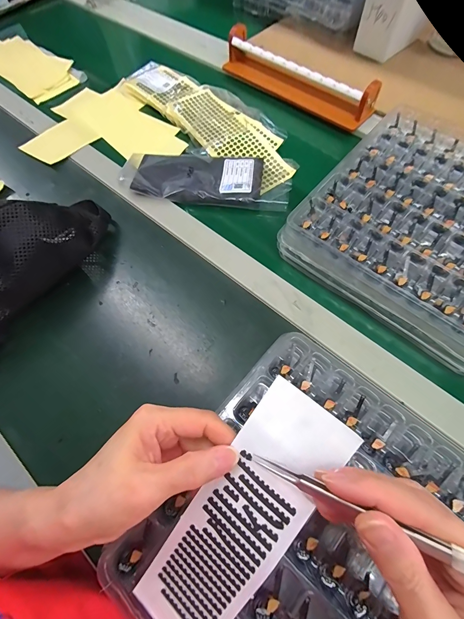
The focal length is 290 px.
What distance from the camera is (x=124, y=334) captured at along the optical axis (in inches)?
13.84

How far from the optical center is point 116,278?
38.4cm

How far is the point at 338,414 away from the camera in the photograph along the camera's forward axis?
26.7 cm

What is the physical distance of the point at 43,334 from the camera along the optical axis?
358mm

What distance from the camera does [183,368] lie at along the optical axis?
331 mm

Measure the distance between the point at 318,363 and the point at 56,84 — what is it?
727 mm

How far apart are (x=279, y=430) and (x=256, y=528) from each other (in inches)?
2.31

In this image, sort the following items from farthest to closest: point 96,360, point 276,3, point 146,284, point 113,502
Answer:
point 276,3 > point 146,284 > point 96,360 > point 113,502

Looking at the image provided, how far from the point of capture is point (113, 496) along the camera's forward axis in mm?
171

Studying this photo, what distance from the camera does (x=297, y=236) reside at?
345 millimetres

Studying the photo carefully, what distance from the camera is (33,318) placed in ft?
1.184

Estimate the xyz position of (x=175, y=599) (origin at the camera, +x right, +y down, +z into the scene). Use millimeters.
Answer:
(-39, 202, 203)

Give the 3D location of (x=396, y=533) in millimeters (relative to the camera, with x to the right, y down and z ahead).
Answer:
(72, 99, 129)

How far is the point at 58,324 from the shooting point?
0.365 meters

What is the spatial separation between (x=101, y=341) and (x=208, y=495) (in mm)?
229

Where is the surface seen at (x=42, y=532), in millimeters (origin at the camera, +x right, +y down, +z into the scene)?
(-116, 137, 180)

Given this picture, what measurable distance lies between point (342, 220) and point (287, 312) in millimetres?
124

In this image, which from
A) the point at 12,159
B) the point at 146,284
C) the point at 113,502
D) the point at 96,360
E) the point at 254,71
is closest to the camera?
the point at 113,502

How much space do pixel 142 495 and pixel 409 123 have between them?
0.503m

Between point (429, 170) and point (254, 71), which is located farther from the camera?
point (254, 71)

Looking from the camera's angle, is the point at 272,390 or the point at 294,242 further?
the point at 294,242

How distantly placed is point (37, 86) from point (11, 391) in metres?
0.627
